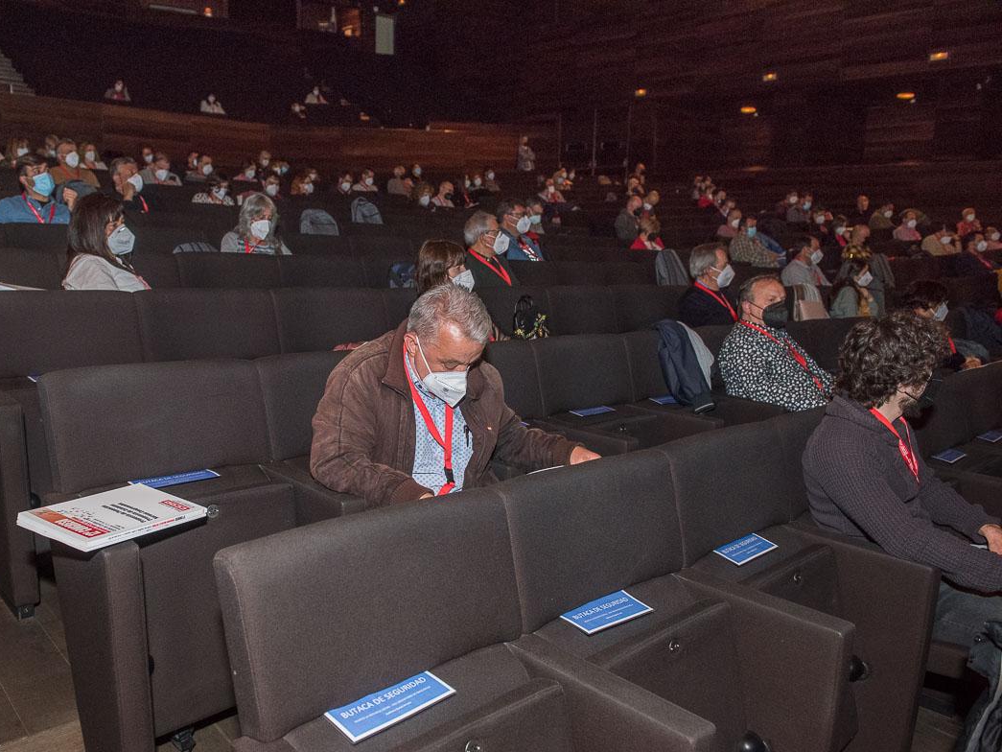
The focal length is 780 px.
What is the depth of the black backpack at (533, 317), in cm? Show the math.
Edge pixels: (527, 295), (527, 340)
Physical span ≈ 23.1 cm
Span in pixels = 340 − 295 = 45 px
Depth = focal length × physical span ÷ span in pixels = 780 × 23.1 ÷ 45 = 400.4 cm
